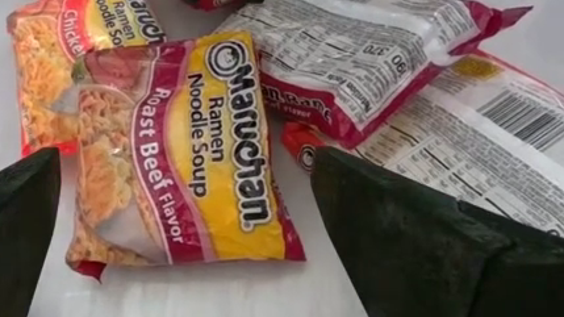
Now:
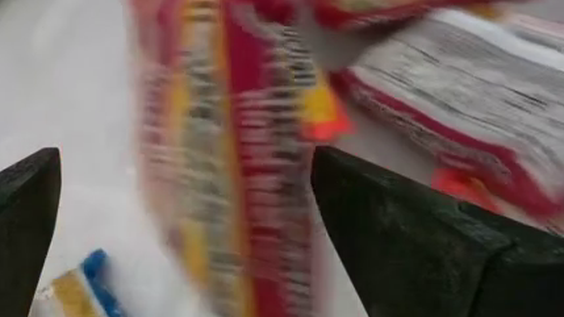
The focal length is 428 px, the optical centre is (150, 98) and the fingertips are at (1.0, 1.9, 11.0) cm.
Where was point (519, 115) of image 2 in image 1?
[335, 63]
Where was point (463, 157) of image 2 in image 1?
[299, 107]
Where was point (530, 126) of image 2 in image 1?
[342, 71]
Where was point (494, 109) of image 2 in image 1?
[317, 61]
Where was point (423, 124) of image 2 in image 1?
[268, 83]
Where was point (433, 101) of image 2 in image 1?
[273, 62]
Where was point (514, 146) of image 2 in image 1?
[332, 90]
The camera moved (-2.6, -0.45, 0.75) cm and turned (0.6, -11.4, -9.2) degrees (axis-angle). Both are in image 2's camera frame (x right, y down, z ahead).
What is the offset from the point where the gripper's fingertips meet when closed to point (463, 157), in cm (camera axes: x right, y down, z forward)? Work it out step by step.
Same point in image 1: (299, 107)
Lens distortion: small
Corrected for the turn = (299, 107) rotated by (-0.6, 11.4, 9.2) degrees = (399, 146)
Shift in x = 399 − 463 = -64 px
Pixels from centre = 399 − 150 = 249 px
Depth = (focal length × move right − pixels from centre × move ahead) / shift = (428 × (-2.6) − 249 × 0.75) / (-64) = (-1112.8 − 186.75) / (-64) = -1299.55 / (-64) = 20.3 cm
Right of the camera ≈ 15.1 cm
Down from the camera ≈ 2.8 cm
From the fingertips = (right, down, depth) − fingertips = (15.1, 2.8, 20.3) − (1.0, 1.9, 11.0) = (14.1, 0.9, 9.3) cm
Is that point where the fingertips would close? no
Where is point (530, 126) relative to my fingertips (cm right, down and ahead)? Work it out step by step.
Same point in image 1: (342, 71)
Lens distortion: small
Corrected for the turn = (342, 71) rotated by (-0.6, 11.4, 9.2) degrees = (457, 115)
Shift in x = 457 − 530 = -73 px
Pixels from centre = 457 − 150 = 307 px
Depth = (focal length × move right − pixels from centre × move ahead) / shift = (428 × (-2.6) − 307 × 0.75) / (-73) = (-1112.8 − 230.25) / (-73) = -1343.05 / (-73) = 18.4 cm
Right of the camera ≈ 16.6 cm
Down from the camera ≈ 1.2 cm
From the fingertips = (right, down, depth) − fingertips = (16.6, 1.2, 18.4) − (1.0, 1.9, 11.0) = (15.6, -0.7, 7.4) cm
Is that point where the fingertips would close? no
